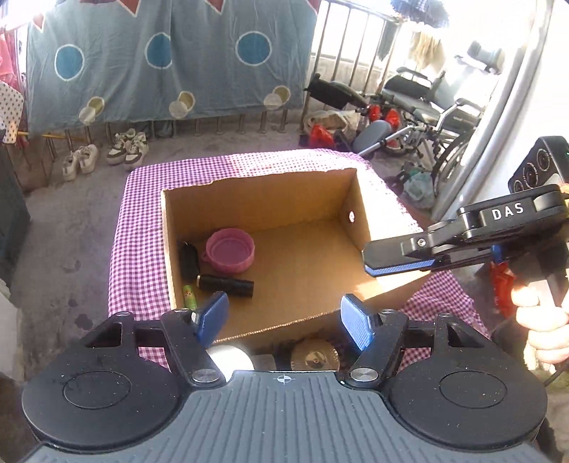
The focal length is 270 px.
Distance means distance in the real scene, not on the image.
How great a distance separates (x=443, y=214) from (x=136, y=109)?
1702 mm

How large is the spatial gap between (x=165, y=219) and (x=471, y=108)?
143.6 cm

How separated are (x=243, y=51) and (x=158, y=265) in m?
1.29

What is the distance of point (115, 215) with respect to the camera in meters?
0.97

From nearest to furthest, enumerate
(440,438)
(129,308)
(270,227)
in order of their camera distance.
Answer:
1. (440,438)
2. (129,308)
3. (270,227)

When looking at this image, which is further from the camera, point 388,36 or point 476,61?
point 388,36

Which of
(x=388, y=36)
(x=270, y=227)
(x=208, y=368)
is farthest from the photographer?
(x=388, y=36)

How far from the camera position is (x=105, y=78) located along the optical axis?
0.98 meters

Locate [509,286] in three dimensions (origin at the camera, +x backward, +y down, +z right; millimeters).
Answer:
(-840, 237, 979)

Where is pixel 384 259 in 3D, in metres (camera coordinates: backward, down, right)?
(-0.150, 0.016, 0.059)

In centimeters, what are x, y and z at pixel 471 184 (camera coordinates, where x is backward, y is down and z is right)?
(-97.4, -21.1, 83.2)

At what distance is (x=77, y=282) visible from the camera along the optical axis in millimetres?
724

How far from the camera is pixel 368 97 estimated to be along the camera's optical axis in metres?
1.26

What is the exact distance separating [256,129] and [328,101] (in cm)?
59.5

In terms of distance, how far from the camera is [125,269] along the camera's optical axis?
0.33m

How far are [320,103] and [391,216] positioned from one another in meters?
1.49

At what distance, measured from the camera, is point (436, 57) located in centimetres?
137.8

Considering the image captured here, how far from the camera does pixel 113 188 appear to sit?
3.509ft

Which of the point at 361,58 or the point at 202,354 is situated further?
the point at 361,58

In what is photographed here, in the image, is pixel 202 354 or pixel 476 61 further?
pixel 476 61

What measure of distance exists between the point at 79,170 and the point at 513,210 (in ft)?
5.32

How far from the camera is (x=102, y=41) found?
826 millimetres

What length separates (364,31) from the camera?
1270 millimetres
